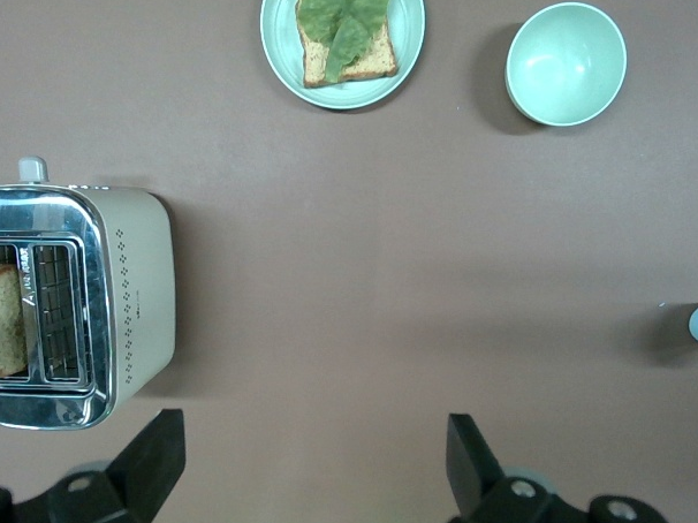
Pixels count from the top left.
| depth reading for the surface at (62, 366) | 0.46m |
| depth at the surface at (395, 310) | 0.61m |
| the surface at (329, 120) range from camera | 0.58m |
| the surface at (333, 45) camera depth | 0.53m |
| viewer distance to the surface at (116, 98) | 0.58m |
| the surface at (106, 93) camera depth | 0.58m |
